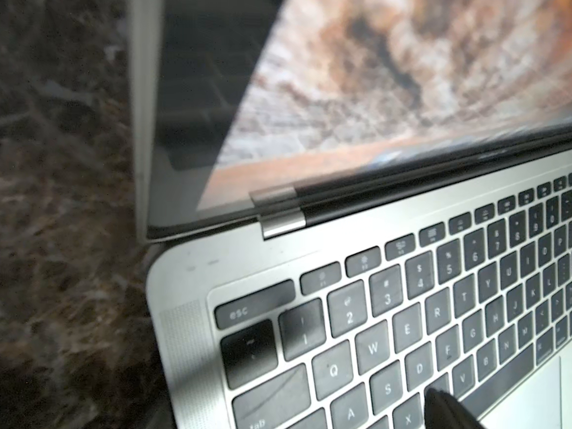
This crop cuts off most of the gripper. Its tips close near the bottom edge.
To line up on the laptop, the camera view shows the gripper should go up.
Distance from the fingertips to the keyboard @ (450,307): 8.8 cm.
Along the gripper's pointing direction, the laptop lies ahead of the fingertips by 4.3 cm.
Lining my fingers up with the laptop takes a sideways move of 3.0 cm right.
